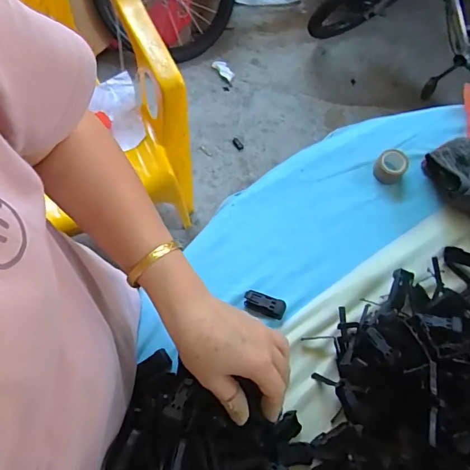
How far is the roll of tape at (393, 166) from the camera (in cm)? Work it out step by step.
Edges: (390, 148), (390, 184)
True size ≈ 4.6 cm
Size in pixels = 184 - 148 = 36 px
Focal length ≈ 420 px
Distance = focal length · true size / size in pixels = 420 · 4.6 / 36 = 53.7 cm
